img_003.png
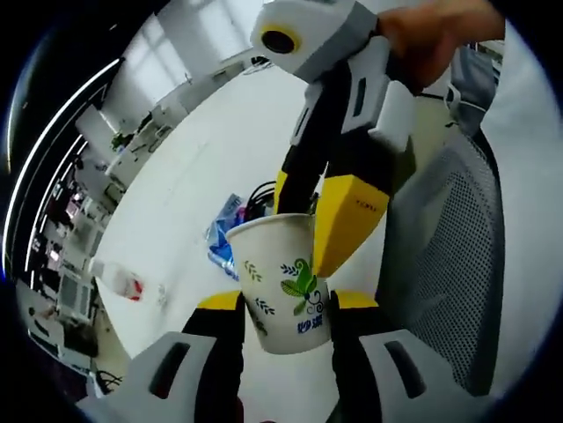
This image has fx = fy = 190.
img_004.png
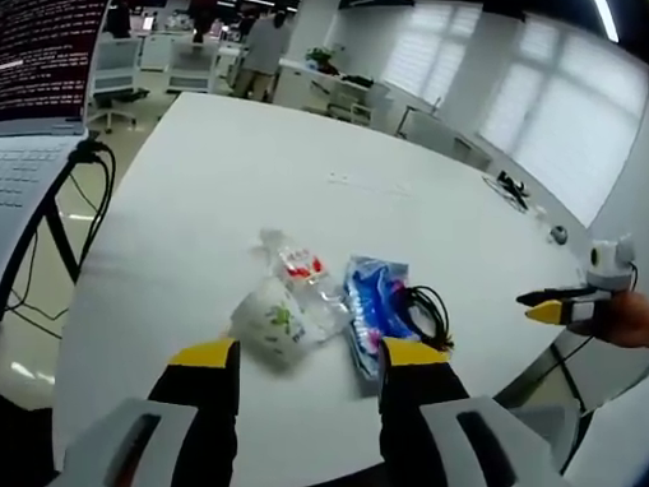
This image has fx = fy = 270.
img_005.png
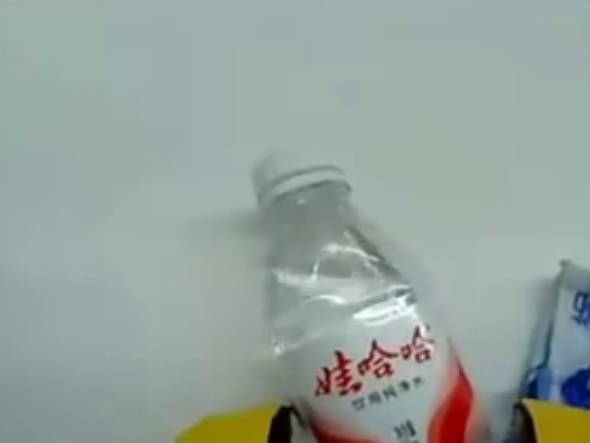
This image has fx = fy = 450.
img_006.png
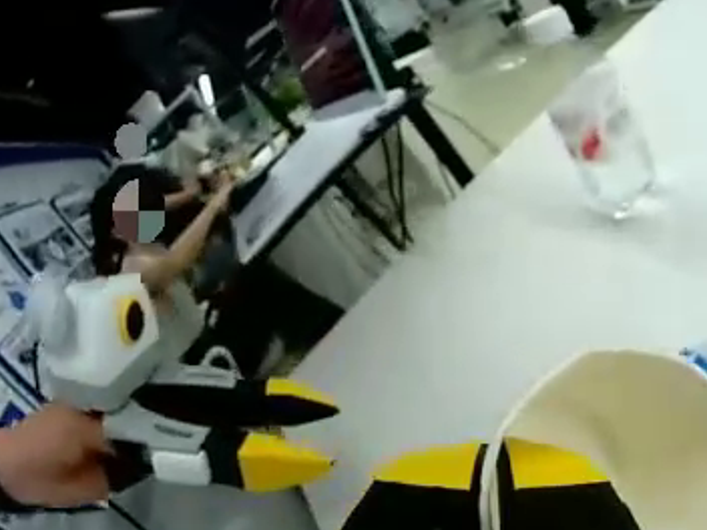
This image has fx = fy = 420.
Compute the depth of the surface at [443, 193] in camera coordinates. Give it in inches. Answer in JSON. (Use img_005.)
{"result_in": 8.0}
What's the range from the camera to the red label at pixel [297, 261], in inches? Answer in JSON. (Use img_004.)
{"result_in": 13.1}
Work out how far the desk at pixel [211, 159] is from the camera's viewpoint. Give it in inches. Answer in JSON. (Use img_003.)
{"result_in": 20.5}
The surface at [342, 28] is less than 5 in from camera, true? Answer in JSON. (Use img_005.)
{"result": false}
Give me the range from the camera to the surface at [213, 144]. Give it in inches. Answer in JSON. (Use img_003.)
{"result_in": 22.7}
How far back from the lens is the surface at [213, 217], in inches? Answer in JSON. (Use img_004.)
{"result_in": 16.3}
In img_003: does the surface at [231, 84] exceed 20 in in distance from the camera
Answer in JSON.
{"result": true}
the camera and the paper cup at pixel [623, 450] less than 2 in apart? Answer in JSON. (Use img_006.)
{"result": false}
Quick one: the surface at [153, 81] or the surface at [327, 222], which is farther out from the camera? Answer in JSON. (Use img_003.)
{"result": "surface at [153, 81]"}
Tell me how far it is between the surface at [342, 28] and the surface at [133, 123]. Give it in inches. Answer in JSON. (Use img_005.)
{"result_in": 5.1}
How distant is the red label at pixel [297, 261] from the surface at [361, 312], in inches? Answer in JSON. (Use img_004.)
{"result_in": 4.2}
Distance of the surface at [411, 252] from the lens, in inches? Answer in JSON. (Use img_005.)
{"result_in": 7.5}
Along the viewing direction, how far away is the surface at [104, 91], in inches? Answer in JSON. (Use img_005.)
{"result_in": 8.1}
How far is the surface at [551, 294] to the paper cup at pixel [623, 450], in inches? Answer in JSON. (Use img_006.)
{"result_in": 8.5}
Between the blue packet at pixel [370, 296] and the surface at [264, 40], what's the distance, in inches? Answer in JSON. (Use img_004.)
{"result_in": 110.2}
